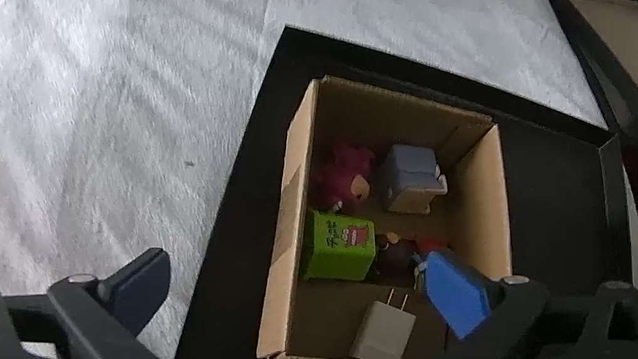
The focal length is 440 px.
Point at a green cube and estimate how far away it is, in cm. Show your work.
Location: (338, 247)
Endpoints: (336, 280), (343, 215)
Apparent span = √((343 − 336)² + (280 − 215)²) = 65 px
True span ≈ 4.7 cm
Depth = focal length × true span / apparent span = 440 × 4.7 / 65 = 31.8 cm
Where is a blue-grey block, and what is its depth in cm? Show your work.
Location: (409, 178)
Endpoints: (410, 145), (410, 214)
Apparent span = 214 − 145 = 69 px
True span ≈ 5.4 cm
Depth = focal length × true span / apparent span = 440 × 5.4 / 69 = 34.4 cm
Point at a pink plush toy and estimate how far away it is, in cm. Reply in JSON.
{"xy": [341, 173], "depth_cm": 34.6}
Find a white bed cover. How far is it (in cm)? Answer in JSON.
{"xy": [55, 70], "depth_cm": 36.2}
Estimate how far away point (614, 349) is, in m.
0.063
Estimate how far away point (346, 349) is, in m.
0.287
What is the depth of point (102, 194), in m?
0.317
